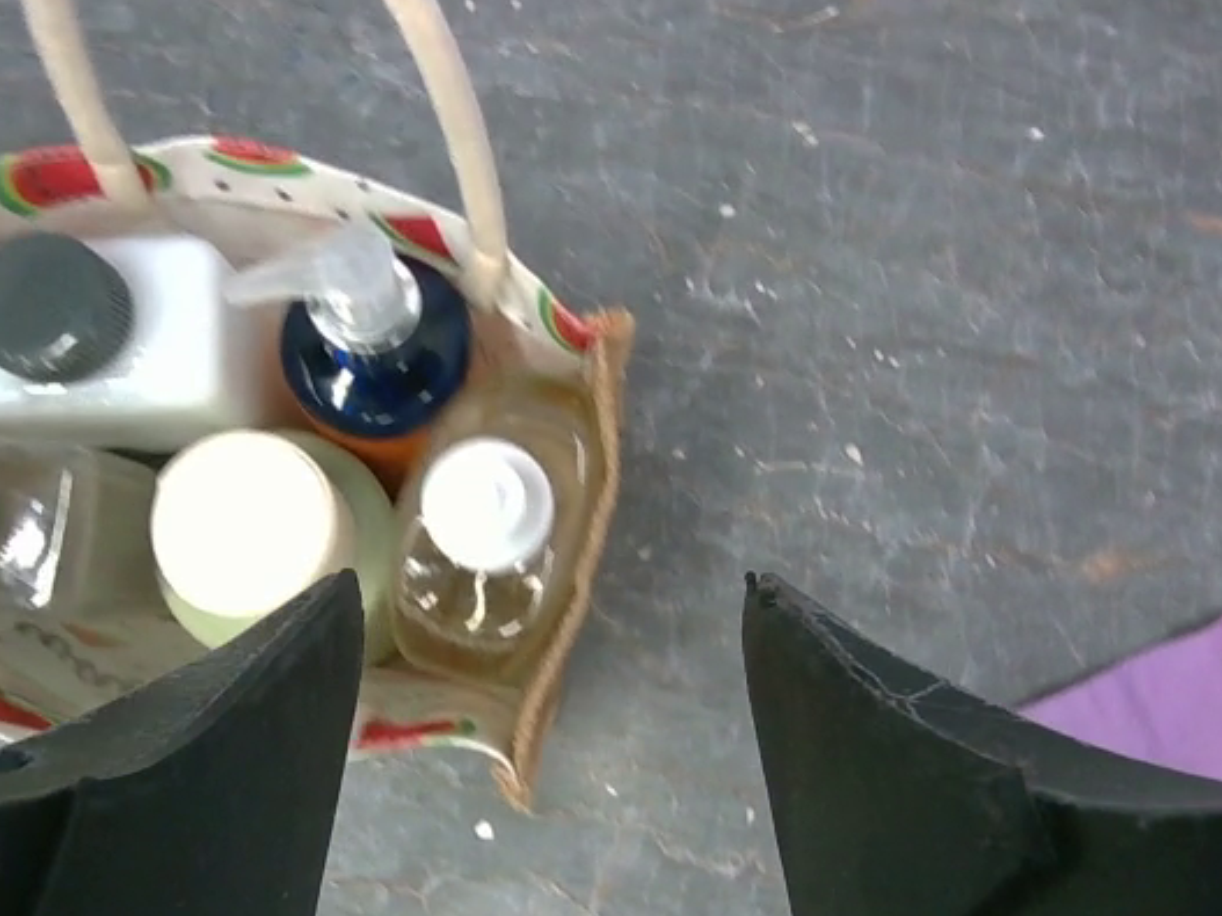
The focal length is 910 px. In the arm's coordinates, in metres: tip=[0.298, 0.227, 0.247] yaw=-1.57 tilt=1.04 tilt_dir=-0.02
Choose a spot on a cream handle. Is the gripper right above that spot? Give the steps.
Cream handle: at (460, 128)
Where the gripper would land: (543, 616)
Error right in the image ~ -0.019 m
Error up in the image ~ 0.109 m
Image right, in the arm's axes = (cos(yaw), sin(yaw)) = (cos(-1.57), sin(-1.57)) = (0.001, -1.000)
Image up, in the arm's axes = (-sin(yaw), cos(yaw)) = (1.000, 0.001)
Move = error right * image right + error up * image up = -0.019 * (0.001, -1.000) + 0.109 * (1.000, 0.001) = (0.109, 0.019) m
Target = tip + move = (0.298, 0.227) + (0.109, 0.019) = (0.407, 0.246) m
Length of the move = sqrt(0.109**2 + 0.019**2) = 0.111 m
Lined up (within 0.02 m)? 0.111 >= 0.02, so no
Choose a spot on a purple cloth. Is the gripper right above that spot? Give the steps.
Purple cloth: at (1206, 706)
Where the gripper would land: (543, 616)
Error right in the image ~ 0.288 m
Error up in the image ~ -0.035 m
Image right, in the arm's axes = (cos(yaw), sin(yaw)) = (cos(-1.57), sin(-1.57)) = (0.001, -1.000)
Image up, in the arm's axes = (-sin(yaw), cos(yaw)) = (1.000, 0.001)
Move = error right * image right + error up * image up = 0.288 * (0.001, -1.000) + (-0.035) * (1.000, 0.001) = (-0.035, -0.288) m
Target = tip + move = (0.298, 0.227) + (-0.035, -0.288) = (0.263, -0.061) m
Length of the move = sqrt((-0.035)**2 + (-0.288)**2) = 0.290 m
Lined up (within 0.02 m)? 0.290 >= 0.02, so no
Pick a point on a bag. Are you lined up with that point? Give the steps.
Bag: at (22, 678)
Where the gripper would land: (543, 616)
Error right in the image ~ -0.146 m
Error up in the image ~ -0.017 m
Image right, in the arm's axes = (cos(yaw), sin(yaw)) = (cos(-1.57), sin(-1.57)) = (0.001, -1.000)
Image up, in the arm's axes = (-sin(yaw), cos(yaw)) = (1.000, 0.001)
Move = error right * image right + error up * image up = -0.146 * (0.001, -1.000) + (-0.017) * (1.000, 0.001) = (-0.017, 0.146) m
Target = tip + move = (0.298, 0.227) + (-0.017, 0.146) = (0.281, 0.373) m
Length of the move = sqrt((-0.017)**2 + 0.146**2) = 0.147 m
Lined up (within 0.02 m)? 0.147 >= 0.02, so no
